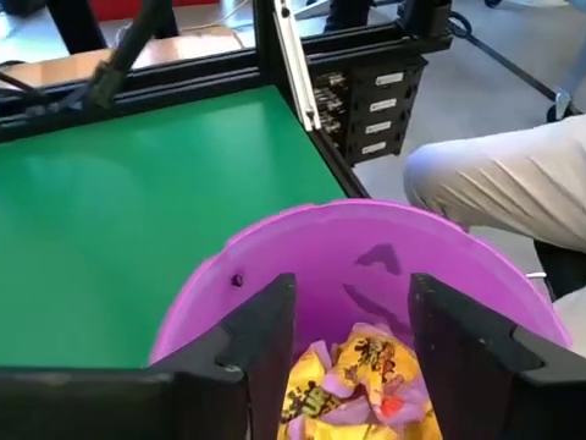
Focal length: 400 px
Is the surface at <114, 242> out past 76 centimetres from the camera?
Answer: No.
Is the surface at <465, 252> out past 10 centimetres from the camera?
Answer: Yes.
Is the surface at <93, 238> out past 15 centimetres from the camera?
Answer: Yes.
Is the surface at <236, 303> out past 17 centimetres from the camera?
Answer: Yes.
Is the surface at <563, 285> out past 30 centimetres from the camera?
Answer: Yes.
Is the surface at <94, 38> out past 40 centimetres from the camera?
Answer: Yes.
